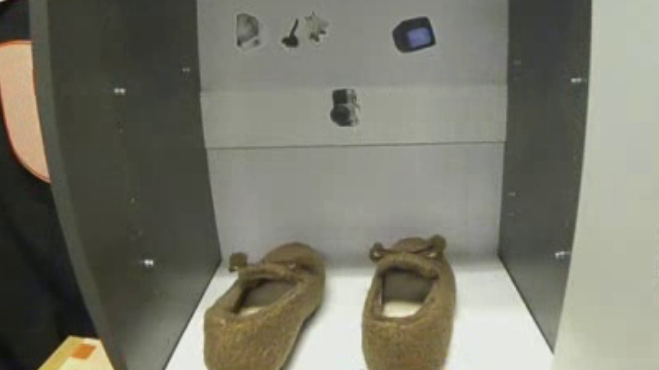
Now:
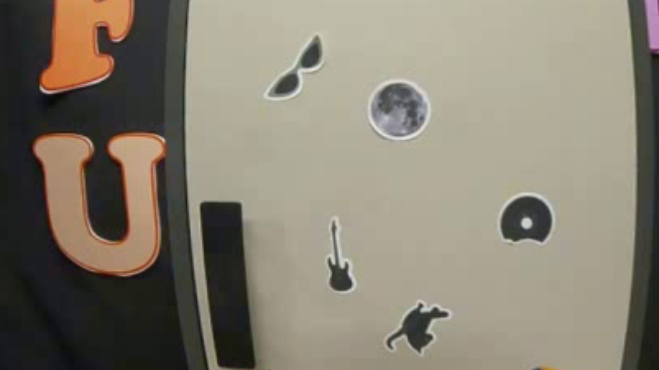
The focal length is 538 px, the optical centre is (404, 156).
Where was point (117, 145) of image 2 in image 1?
hidden
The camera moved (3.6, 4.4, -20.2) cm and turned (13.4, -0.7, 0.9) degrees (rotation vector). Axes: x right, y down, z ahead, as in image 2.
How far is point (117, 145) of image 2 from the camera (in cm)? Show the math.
Match in image 1: hidden, so can't triangulate
Depth by eye ≈ 96.3 cm
